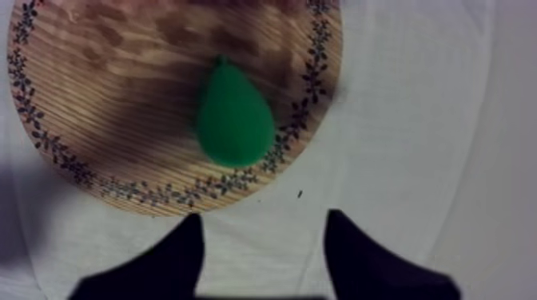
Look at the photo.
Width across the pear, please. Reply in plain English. Side to side, the width of the pear is about 59 millimeters.
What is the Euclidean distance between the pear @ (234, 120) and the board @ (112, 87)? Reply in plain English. The estimated distance from the board to the pear is 114 millimeters.
